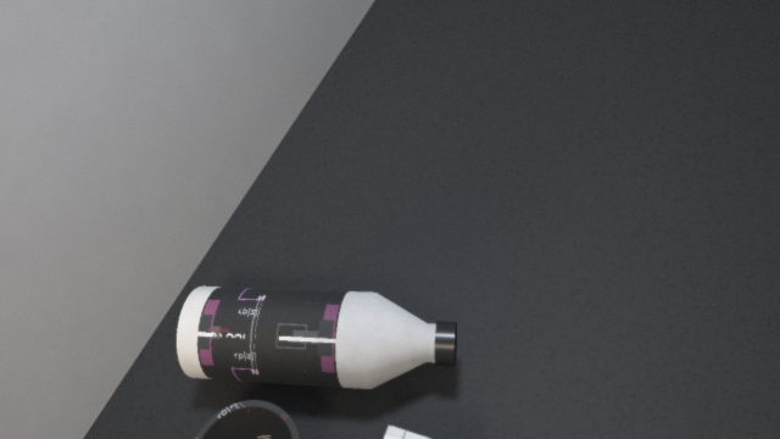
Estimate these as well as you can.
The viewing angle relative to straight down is 38°.
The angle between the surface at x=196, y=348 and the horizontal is 46°.
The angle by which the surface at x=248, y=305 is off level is 10°.
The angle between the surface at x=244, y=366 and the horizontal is 68°.
